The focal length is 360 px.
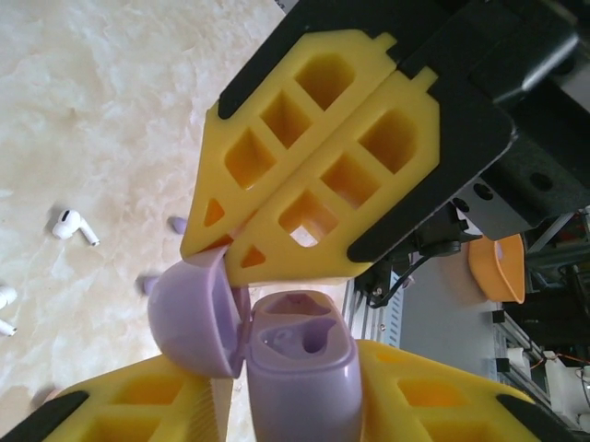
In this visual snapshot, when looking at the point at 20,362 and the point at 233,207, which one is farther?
the point at 20,362

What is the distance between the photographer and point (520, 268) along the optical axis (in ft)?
2.898

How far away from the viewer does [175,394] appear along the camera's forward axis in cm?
7.1

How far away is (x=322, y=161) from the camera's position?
76 millimetres

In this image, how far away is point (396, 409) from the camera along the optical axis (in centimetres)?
6.1

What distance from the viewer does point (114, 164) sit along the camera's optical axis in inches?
11.97

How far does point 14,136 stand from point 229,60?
0.259 m

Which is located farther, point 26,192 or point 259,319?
point 26,192

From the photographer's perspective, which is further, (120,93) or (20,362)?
(120,93)

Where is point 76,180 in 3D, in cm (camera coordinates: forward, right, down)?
(27.9, -16.5, -3.4)

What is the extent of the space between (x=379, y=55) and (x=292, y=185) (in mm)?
31

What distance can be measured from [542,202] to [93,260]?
281 mm

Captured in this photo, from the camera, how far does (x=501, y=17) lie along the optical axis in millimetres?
67

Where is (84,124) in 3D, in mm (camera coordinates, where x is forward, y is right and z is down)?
(295, -168, -82)

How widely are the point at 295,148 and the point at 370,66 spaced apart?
0.022 meters

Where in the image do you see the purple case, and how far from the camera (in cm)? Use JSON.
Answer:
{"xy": [300, 369], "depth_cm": 6.2}

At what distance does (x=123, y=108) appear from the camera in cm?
32.4

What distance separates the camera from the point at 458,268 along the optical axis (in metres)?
0.770
